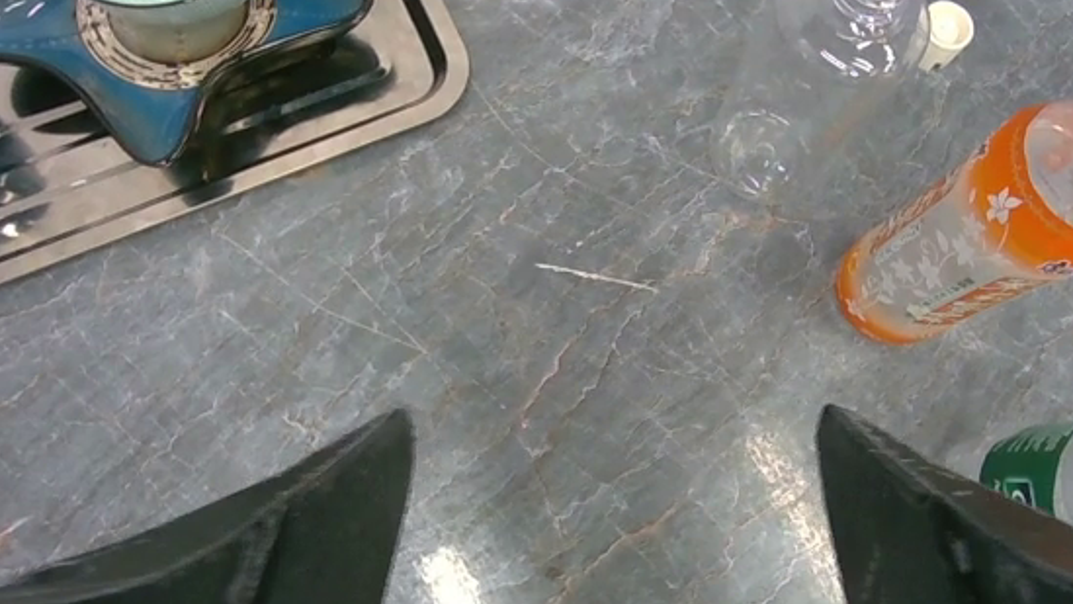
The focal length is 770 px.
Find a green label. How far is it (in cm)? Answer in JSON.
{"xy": [1021, 466], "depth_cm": 33.6}
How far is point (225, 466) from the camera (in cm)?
37.9
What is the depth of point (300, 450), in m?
0.39
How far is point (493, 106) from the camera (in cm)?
43.8
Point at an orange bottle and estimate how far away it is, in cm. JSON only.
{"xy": [1064, 190], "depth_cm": 25.7}
